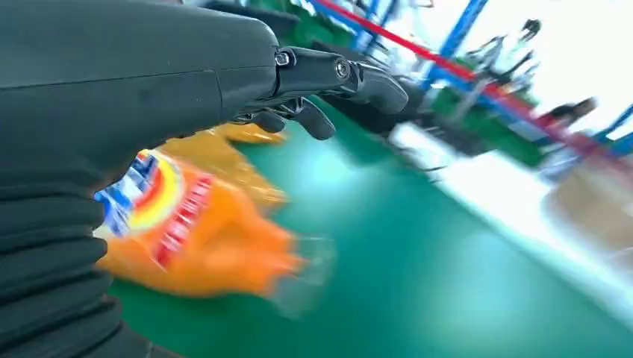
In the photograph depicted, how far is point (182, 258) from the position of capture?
20.3cm

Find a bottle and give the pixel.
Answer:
(194, 232)
